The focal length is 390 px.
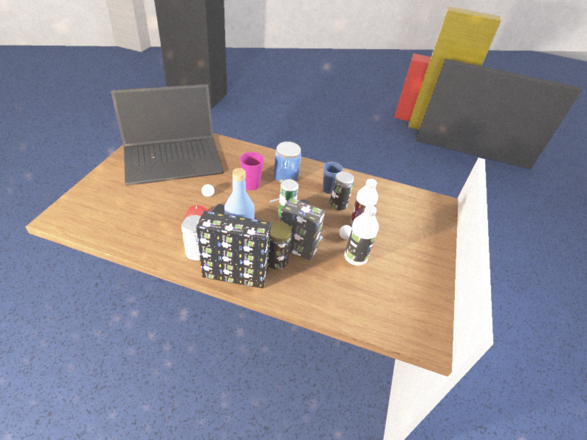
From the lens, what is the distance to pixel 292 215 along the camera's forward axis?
1.05 meters

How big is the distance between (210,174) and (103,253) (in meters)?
0.44

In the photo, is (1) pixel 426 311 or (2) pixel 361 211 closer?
(1) pixel 426 311

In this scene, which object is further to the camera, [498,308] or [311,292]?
[498,308]

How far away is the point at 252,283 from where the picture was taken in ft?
3.43

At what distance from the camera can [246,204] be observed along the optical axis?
3.180 ft

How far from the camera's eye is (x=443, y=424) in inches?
59.32

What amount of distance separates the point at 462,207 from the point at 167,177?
39.14 inches

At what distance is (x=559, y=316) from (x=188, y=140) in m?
1.92

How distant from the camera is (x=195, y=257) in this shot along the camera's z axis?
3.560 ft

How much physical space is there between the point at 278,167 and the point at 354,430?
1.01m

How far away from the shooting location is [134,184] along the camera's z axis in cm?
129.7

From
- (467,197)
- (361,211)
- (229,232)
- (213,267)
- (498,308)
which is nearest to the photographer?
(229,232)

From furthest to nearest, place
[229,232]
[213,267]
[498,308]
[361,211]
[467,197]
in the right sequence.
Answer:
1. [498,308]
2. [467,197]
3. [361,211]
4. [213,267]
5. [229,232]

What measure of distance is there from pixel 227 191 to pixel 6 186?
1.65m

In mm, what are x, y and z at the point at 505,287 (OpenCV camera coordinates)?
(1090, 346, 2013)

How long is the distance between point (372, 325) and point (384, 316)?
0.05 metres

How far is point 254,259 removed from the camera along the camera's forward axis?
972mm

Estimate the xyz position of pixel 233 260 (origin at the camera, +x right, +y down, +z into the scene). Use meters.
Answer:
(-0.151, 0.103, 0.989)

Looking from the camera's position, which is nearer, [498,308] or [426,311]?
[426,311]

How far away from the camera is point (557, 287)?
80.47 inches

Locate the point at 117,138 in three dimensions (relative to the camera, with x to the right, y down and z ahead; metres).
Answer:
(-1.176, -0.543, 2.617)

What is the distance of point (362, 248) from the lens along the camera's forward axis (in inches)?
42.82
